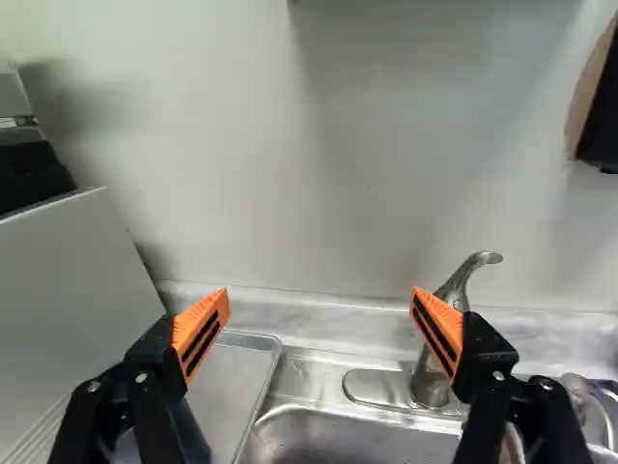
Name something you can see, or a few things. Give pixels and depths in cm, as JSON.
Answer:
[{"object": "wall", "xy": [261, 154], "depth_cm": 34.2}]

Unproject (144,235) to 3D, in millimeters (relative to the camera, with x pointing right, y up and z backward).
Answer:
(-347, 13, -459)

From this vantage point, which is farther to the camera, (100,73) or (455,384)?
(100,73)

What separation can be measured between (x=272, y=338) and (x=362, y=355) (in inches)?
6.71

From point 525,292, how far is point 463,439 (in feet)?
1.329

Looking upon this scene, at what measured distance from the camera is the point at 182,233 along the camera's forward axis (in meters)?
0.438

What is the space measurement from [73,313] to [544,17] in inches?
25.40

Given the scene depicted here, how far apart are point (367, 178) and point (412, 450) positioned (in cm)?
39.4

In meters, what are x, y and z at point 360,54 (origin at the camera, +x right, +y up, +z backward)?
(0.049, 0.219, -0.266)

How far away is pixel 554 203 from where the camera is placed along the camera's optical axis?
0.302m

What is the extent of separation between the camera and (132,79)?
32.4 cm

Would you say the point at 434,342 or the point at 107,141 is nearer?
the point at 434,342

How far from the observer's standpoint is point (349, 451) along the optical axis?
12.84 inches

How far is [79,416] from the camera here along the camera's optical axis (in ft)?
0.287

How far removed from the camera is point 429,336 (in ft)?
0.499

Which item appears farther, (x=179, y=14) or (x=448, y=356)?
(x=179, y=14)

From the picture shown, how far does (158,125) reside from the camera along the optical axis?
34.9 cm

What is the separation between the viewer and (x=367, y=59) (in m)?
0.267
